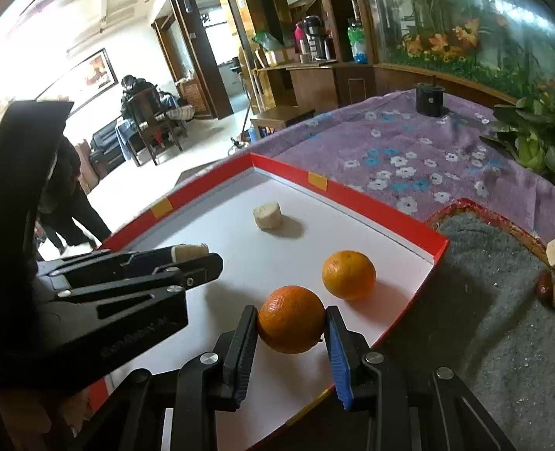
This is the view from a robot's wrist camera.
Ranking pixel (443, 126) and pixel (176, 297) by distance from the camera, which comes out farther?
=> pixel (443, 126)
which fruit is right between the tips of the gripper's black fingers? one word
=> orange
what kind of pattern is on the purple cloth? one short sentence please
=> it has a floral pattern with white and blue flowers.
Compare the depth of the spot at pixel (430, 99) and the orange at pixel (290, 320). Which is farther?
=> the spot at pixel (430, 99)
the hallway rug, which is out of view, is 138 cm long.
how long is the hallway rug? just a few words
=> 138 cm long
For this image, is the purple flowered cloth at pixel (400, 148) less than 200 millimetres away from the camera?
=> no
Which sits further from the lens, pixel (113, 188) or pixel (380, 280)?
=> pixel (113, 188)
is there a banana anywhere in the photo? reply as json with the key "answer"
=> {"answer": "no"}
